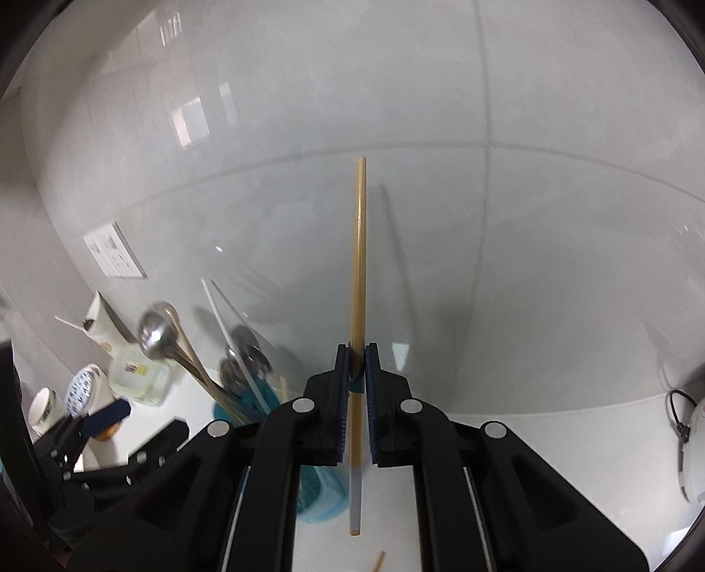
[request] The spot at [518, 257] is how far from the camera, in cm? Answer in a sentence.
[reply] The depth of the spot at [518, 257] is 15.3 cm.
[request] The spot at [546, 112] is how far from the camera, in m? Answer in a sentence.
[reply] In this image, the depth of the spot at [546, 112] is roughly 0.090 m.
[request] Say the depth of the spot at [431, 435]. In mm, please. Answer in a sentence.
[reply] The spot at [431, 435] lies at roughly 61 mm from the camera.
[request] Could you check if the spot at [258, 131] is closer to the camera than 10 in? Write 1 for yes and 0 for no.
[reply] 1
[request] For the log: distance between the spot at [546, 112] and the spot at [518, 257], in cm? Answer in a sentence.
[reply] distance from the spot at [546, 112] to the spot at [518, 257] is roughly 9.3 cm
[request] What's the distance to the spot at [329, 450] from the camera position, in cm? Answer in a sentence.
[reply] The spot at [329, 450] lies at roughly 6.2 cm from the camera.
